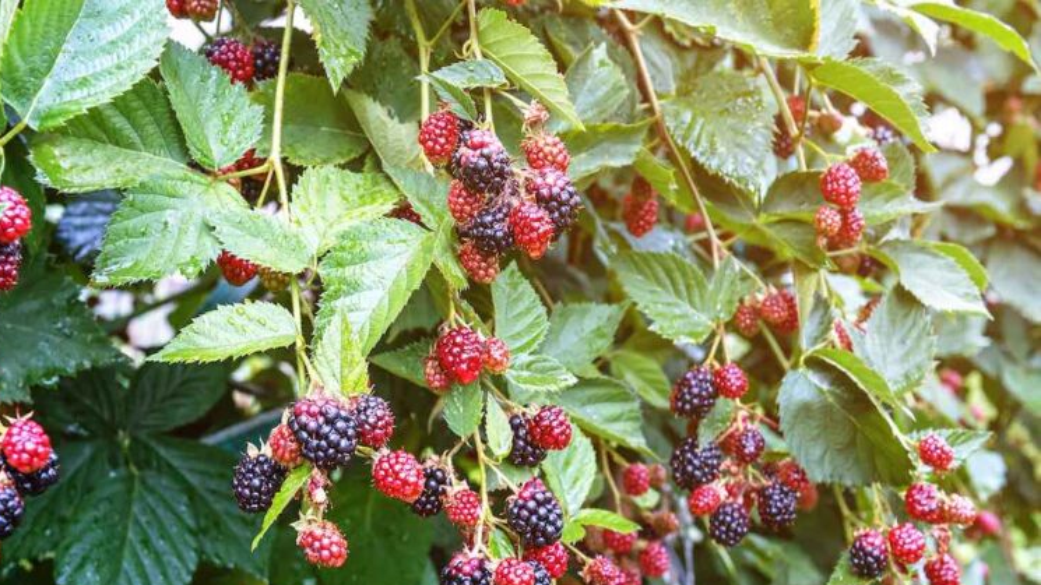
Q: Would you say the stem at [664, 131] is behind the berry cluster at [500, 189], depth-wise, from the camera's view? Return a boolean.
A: True
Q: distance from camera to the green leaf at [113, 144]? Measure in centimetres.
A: ~57.0 centimetres
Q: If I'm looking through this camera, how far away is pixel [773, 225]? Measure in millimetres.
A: ~674 millimetres
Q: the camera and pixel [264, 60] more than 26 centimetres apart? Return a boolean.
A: True
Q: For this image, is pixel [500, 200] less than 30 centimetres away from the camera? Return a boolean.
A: False
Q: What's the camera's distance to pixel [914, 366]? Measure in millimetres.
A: ~654 millimetres
